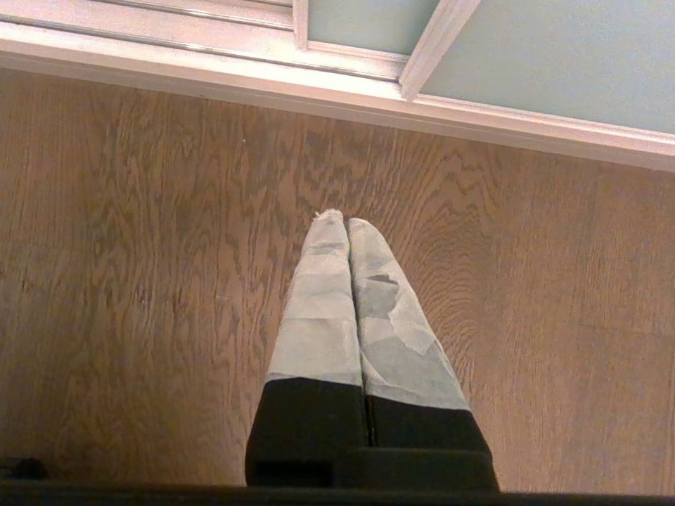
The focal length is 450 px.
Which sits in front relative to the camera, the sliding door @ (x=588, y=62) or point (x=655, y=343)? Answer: the sliding door @ (x=588, y=62)
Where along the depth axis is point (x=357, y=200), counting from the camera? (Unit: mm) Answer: roughly 581 mm
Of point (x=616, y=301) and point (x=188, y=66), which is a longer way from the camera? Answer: point (x=616, y=301)
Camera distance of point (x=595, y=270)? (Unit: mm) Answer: roughly 616 mm
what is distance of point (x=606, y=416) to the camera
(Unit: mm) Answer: roughly 614 mm
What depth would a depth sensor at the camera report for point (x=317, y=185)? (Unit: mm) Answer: roughly 577 mm
